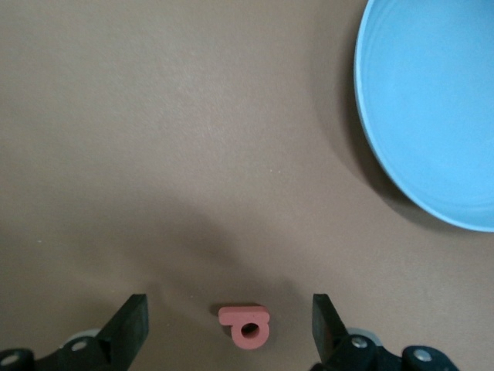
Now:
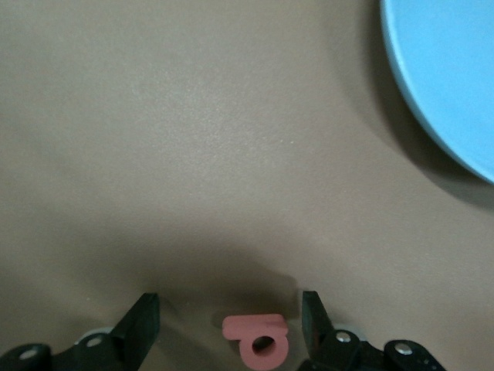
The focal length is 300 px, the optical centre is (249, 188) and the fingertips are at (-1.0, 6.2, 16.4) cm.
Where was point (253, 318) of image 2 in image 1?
[242, 308]
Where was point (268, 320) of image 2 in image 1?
[254, 310]
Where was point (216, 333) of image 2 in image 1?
[212, 319]
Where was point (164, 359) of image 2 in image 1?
[165, 331]
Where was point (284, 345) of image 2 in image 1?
[266, 331]
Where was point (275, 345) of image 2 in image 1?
[258, 330]
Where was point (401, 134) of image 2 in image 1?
[367, 168]
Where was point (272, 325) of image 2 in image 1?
[257, 314]
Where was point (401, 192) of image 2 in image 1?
[364, 214]
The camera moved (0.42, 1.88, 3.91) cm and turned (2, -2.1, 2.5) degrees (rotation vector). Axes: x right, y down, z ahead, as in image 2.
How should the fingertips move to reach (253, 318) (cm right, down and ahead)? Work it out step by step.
In image 1: (242, 308)
Lens distortion: small
Without the rotation = (242, 308) rotated by (-2, 2.1, -2.5) degrees = (259, 320)
Parallax in x = 259 - 253 = 6 px, too small to triangulate
Depth: about 14.8 cm
Right of the camera = (x - centre x) * depth / focal length = (253 - 249) * 14.8 / 300 = 0.2 cm
Down from the camera = (y - centre y) * depth / focal length = (318 - 188) * 14.8 / 300 = 6.4 cm
Offset = (right, down, depth) - fingertips = (0.2, 6.4, 14.8) - (-1.0, 6.2, 16.4) = (1.2, 0.2, -1.6) cm
If I closed now, would that point be between the fingertips? yes
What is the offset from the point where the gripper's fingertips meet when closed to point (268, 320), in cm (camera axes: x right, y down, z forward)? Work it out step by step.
In image 1: (254, 310)
Lens distortion: small
Without the rotation = (254, 310) rotated by (-2, 2.1, -2.5) degrees = (271, 322)
Parallax in x = 271 - 268 = 3 px, too small to triangulate
Depth: about 14.7 cm
Right of the camera = (x - centre x) * depth / focal length = (268 - 249) * 14.7 / 300 = 0.9 cm
Down from the camera = (y - centre y) * depth / focal length = (320 - 188) * 14.7 / 300 = 6.5 cm
Offset = (right, down, depth) - fingertips = (0.9, 6.5, 14.7) - (-1.0, 6.2, 16.4) = (1.9, 0.3, -1.7) cm
If I closed now, would that point be between the fingertips? yes
